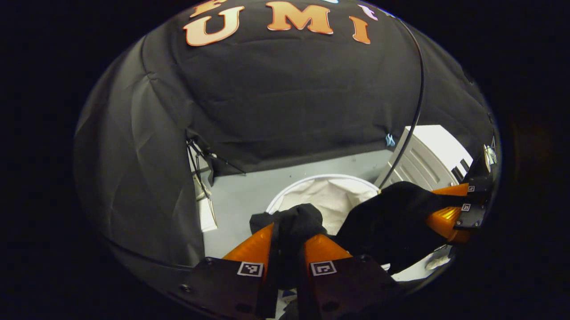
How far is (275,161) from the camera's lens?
1.102 m

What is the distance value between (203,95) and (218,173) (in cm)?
69.1

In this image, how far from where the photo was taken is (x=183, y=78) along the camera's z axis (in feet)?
1.598

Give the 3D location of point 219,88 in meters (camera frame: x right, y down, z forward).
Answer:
(-0.343, -0.435, 0.598)

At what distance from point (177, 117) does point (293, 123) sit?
705 millimetres

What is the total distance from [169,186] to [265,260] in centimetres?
78.6

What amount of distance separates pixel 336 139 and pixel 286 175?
1.645ft

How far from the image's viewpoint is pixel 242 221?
0.834 m

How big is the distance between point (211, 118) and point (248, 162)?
46.2cm

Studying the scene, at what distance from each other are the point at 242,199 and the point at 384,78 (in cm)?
137.2

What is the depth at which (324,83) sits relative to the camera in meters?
0.659

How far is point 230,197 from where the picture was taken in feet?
3.111

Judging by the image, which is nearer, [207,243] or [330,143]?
[207,243]

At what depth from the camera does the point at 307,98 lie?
0.731m

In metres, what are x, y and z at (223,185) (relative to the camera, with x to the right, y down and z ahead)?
(-0.477, 0.206, 1.019)

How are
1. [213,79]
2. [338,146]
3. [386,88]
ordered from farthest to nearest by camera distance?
[338,146] → [386,88] → [213,79]

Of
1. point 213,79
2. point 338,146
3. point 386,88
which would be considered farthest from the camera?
point 338,146

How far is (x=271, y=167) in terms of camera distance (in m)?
1.107

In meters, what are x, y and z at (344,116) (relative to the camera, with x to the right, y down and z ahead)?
(0.399, -0.347, 0.854)

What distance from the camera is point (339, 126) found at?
36.41 inches

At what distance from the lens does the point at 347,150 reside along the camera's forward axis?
1147 mm

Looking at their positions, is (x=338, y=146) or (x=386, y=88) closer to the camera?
(x=386, y=88)
